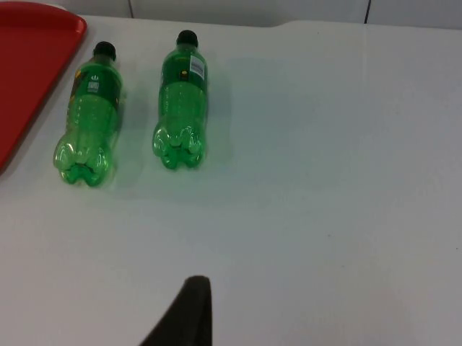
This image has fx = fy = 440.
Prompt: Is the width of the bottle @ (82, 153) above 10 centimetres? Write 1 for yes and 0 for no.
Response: 0

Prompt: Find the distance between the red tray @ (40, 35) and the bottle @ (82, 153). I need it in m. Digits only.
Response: 0.343

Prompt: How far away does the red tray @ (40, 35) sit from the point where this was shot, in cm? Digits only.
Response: 71.4

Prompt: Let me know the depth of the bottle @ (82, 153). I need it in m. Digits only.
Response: 0.481

